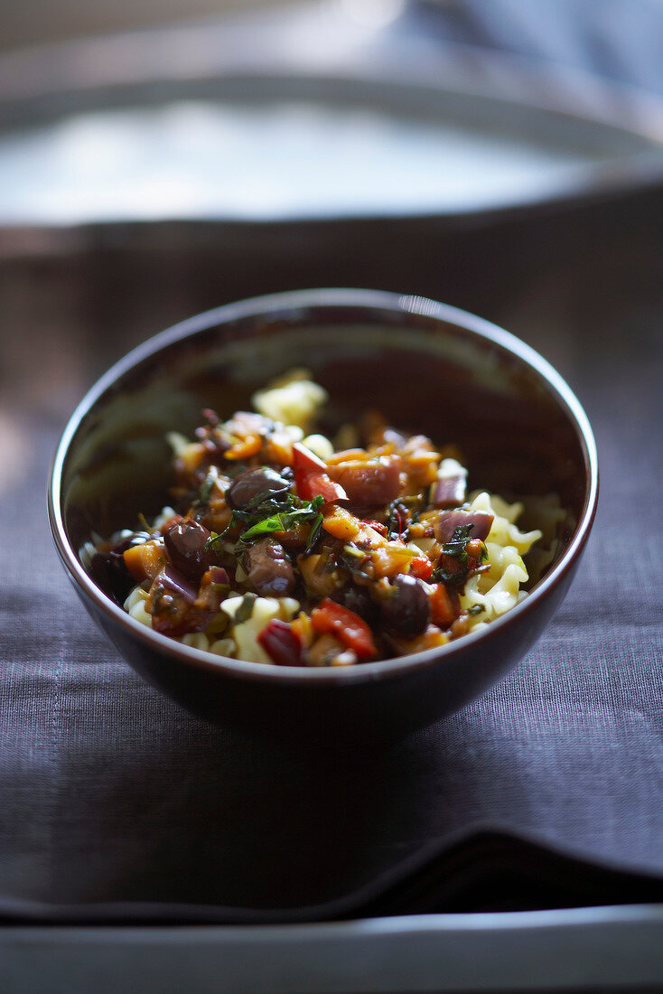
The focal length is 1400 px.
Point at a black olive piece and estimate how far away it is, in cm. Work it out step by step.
Position in the image: (406, 608)
Edges: (405, 637), (406, 575)
Apparent size = √((406 − 405)² + (637 − 575)²) = 62 px
Actual size ≈ 1.5 cm
Distance = focal length × actual size / apparent size = 1400 × 1.5 / 62 = 33.9 cm
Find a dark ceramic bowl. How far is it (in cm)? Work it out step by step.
Position in the image: (359, 377)
Edges: (52, 512), (593, 456)
Apparent size = √((593 − 52)² + (512 − 456)²) = 544 px
Actual size ≈ 15.2 cm
Distance = focal length × actual size / apparent size = 1400 × 15.2 / 544 = 39.1 cm
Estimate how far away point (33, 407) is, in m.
0.452
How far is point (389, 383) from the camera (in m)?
0.414
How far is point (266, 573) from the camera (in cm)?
34.1
